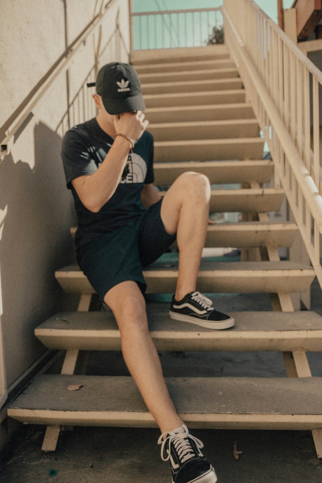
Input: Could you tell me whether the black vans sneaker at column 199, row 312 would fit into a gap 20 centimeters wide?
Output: Yes
